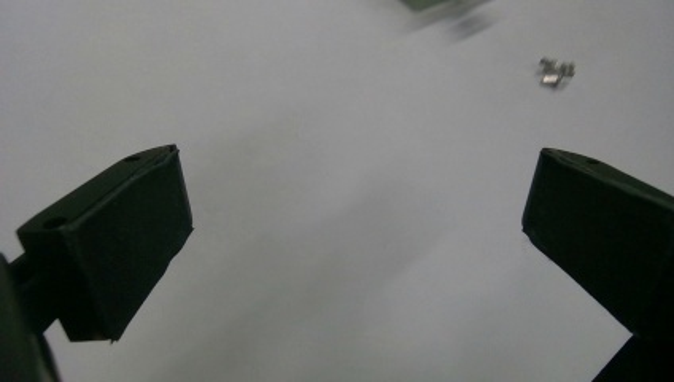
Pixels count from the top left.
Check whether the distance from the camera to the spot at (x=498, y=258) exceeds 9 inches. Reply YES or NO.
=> NO
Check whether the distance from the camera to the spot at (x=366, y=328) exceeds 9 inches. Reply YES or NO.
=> NO
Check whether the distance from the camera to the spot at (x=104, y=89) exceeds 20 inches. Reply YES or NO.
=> NO
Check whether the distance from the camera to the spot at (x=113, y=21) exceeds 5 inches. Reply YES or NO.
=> YES
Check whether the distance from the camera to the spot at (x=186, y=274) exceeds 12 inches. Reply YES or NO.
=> NO
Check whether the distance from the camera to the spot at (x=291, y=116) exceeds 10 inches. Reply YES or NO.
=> NO
